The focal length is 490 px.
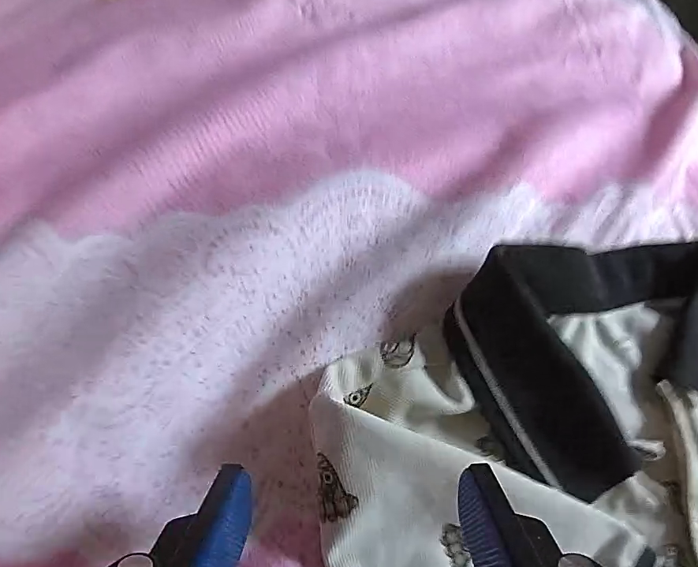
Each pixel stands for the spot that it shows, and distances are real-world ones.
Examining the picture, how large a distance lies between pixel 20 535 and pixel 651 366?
26.4 cm

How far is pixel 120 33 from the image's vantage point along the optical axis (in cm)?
24.2

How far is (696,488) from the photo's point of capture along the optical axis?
161 mm

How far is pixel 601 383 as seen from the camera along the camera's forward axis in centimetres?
18.8

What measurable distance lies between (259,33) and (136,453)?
237 millimetres

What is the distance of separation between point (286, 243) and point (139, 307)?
0.186ft

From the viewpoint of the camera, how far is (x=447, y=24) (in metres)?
0.296

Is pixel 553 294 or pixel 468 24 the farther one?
pixel 468 24

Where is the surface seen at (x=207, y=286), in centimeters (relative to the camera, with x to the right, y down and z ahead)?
(-4.7, 0.0, 15.8)

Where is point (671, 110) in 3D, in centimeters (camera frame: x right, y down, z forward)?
(25.8, -15.1, 31.4)

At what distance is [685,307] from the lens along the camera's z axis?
0.206m

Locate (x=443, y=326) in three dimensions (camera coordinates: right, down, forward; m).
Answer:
(0.034, 0.015, 0.170)

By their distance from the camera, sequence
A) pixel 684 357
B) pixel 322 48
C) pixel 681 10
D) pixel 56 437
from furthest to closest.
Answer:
1. pixel 681 10
2. pixel 322 48
3. pixel 684 357
4. pixel 56 437

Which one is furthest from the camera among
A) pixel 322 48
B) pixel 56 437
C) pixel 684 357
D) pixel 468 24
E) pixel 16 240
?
pixel 468 24

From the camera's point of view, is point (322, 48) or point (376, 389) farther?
point (322, 48)

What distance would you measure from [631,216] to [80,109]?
0.947 feet

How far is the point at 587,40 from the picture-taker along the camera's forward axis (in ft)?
1.114

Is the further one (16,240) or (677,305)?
(677,305)

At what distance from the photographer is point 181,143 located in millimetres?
194

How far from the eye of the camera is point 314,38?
26.1 centimetres

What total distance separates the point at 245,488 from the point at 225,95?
18.3 cm

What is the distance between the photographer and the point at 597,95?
0.306m

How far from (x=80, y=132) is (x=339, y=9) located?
184 mm
